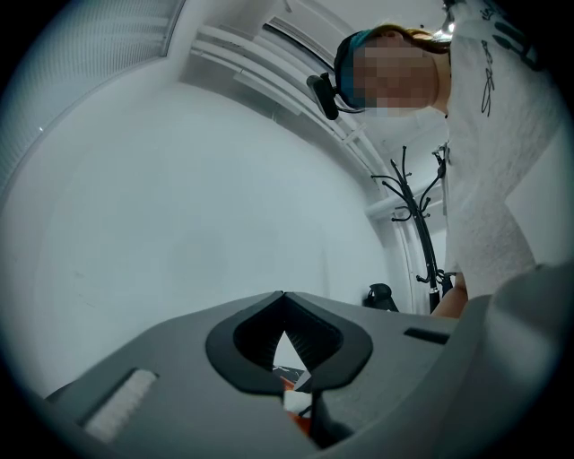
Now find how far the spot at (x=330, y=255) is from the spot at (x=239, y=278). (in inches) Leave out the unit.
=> 28.3
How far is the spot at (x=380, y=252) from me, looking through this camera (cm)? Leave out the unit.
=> 172.9
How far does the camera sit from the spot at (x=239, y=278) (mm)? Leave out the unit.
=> 611
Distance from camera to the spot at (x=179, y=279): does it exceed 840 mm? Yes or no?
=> No
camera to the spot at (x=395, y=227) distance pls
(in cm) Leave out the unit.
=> 165.4
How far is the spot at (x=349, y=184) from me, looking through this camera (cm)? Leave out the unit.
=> 182.6
